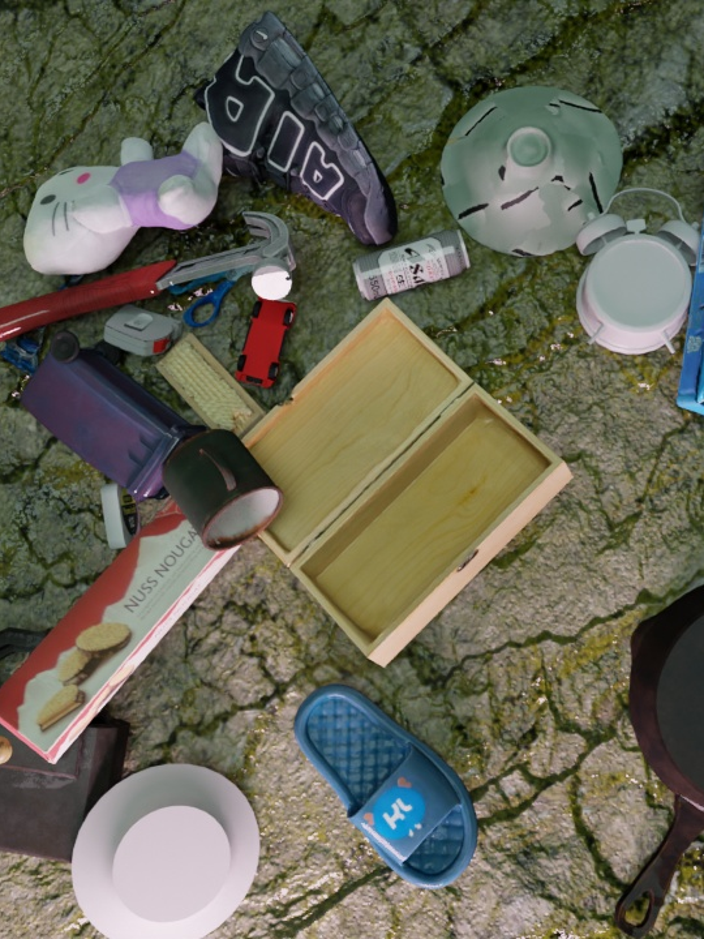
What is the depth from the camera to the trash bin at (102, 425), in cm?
113.5
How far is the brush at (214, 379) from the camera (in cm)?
115.6
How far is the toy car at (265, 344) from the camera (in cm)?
116.2
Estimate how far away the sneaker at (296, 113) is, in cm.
114.5
